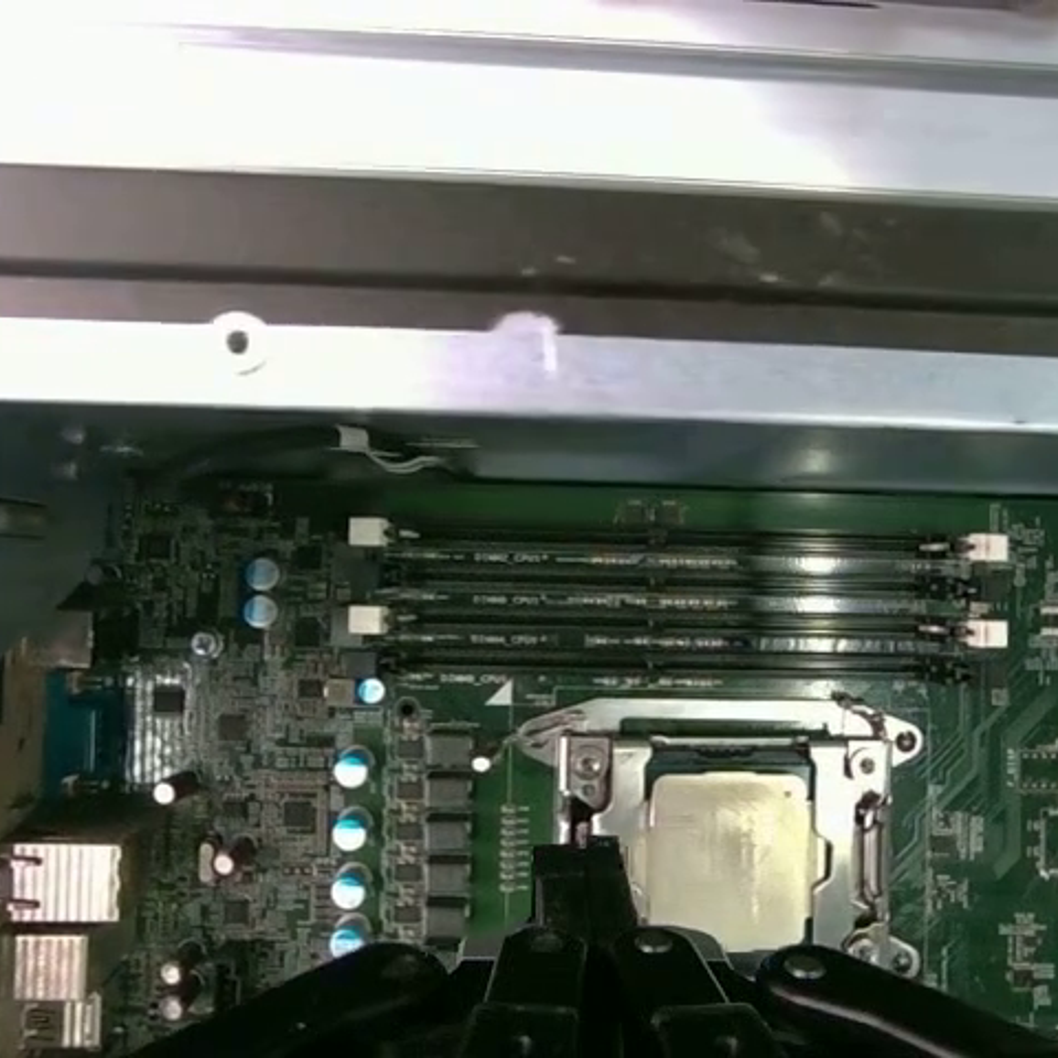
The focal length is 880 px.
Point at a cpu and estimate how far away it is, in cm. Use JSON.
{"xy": [728, 847], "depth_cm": 21.1}
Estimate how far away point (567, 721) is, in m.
0.216
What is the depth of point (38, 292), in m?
0.069
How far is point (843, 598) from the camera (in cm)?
22.0
